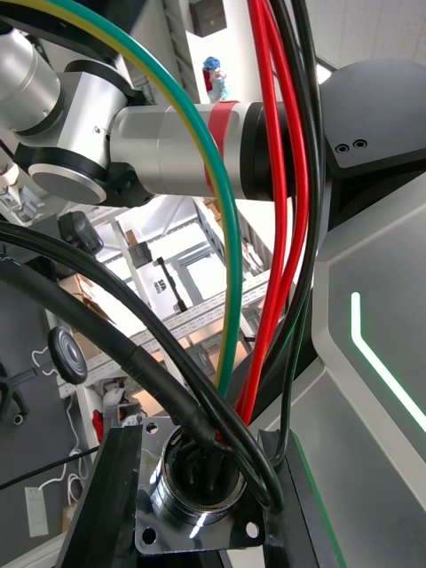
Operator: What is the distance between the camera and the point at column 92, row 184? [m] Reply in plain English.
Robot: The z-distance from the camera to the point at column 92, row 184 is 0.361 m.
Operator: What is the distance between the camera and the point at column 114, row 445? [m] Reply in plain English.
Robot: The z-distance from the camera to the point at column 114, row 445 is 0.095 m.
Operator: What is the distance between the camera and the point at column 369, row 410? [m] Reply in plain English.
Robot: The z-distance from the camera to the point at column 369, row 410 is 0.143 m.
Operator: What is the distance between the camera and the point at column 302, row 468? [m] Reply in plain English.
Robot: The z-distance from the camera to the point at column 302, row 468 is 0.091 m.
